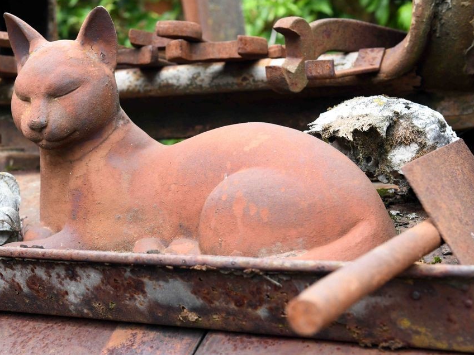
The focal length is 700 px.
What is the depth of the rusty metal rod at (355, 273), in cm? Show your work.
Edge pixels: (289, 326), (434, 225)
True size ≈ 29.3 cm
Size in pixels = sqrt((434 - 289)^2 + (326 - 225)^2) = 177 px
Distance = focal length * true size / size in pixels = 700 * 29.3 / 177 = 115.9 cm
